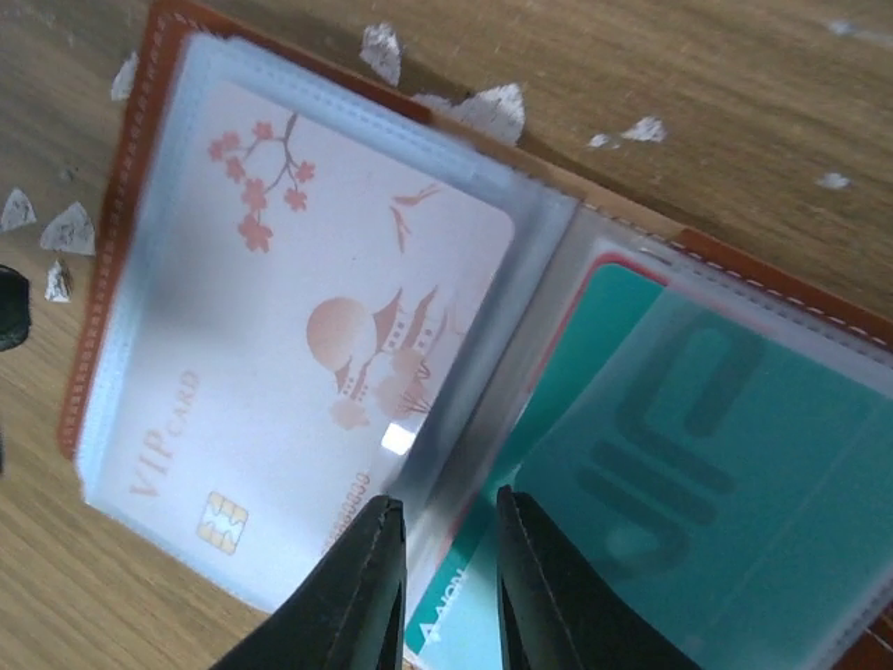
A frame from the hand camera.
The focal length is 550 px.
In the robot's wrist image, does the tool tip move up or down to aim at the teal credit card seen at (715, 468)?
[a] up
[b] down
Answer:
a
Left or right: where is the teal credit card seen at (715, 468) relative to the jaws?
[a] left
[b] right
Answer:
b
